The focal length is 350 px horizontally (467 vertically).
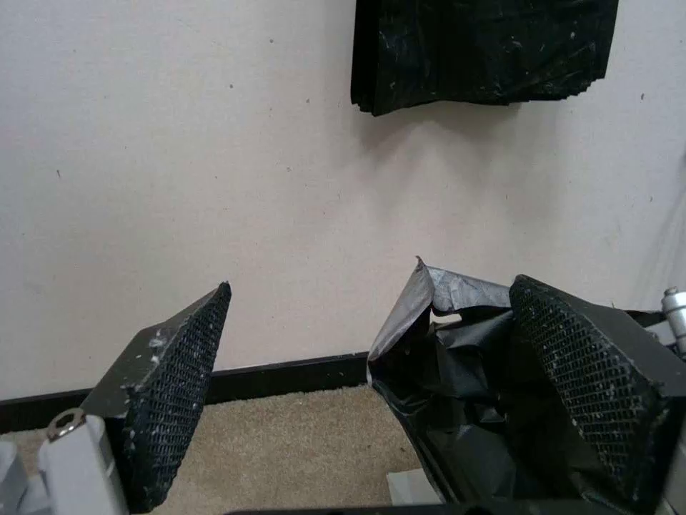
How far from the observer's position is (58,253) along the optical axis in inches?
21.29

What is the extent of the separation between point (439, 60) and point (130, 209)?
1.563 feet

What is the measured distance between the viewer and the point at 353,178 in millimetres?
549

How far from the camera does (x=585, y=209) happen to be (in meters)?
0.605

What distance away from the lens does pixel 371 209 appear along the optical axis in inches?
22.47

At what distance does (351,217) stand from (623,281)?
0.541 metres

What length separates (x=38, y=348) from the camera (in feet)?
1.947

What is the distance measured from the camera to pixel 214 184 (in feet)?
1.740

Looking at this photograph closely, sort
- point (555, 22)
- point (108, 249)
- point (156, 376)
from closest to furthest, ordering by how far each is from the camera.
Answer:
point (156, 376) → point (555, 22) → point (108, 249)

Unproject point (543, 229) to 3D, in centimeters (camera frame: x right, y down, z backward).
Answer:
(35.4, -4.3, -61.3)

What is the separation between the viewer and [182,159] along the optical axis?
51.2 cm

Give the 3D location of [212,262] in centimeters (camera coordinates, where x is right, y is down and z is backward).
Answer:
(-21.6, 0.2, -57.4)

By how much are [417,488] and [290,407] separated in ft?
0.823

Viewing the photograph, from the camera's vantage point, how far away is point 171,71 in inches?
18.52

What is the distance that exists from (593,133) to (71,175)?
0.807m

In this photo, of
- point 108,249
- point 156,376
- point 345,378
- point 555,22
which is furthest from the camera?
point 345,378

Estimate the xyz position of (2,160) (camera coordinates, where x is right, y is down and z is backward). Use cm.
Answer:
(-48.3, -10.7, -48.7)

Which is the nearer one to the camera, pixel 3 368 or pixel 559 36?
pixel 559 36

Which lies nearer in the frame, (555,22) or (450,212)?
(555,22)

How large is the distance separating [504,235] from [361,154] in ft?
0.920

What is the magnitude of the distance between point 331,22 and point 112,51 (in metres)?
0.293

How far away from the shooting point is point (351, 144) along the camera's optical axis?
1.741 ft
